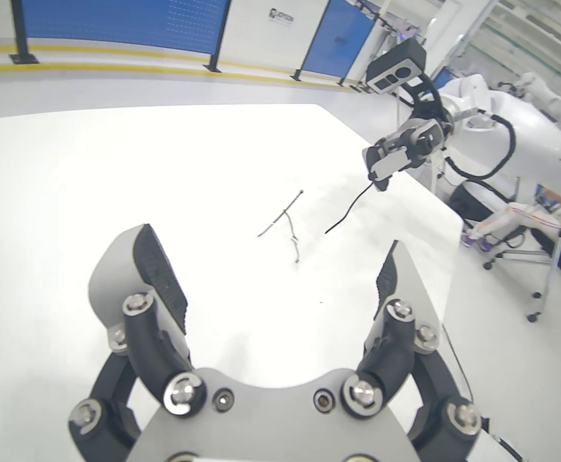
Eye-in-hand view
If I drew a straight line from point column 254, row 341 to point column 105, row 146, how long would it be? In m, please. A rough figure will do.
~0.32 metres
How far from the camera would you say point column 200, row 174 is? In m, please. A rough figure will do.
~0.35 metres
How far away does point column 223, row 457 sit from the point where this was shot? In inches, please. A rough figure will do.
~2 inches
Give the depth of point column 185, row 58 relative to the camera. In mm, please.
~2029 millimetres
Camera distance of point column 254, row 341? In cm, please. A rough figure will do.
~23 centimetres
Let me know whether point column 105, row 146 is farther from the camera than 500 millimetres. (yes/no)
no
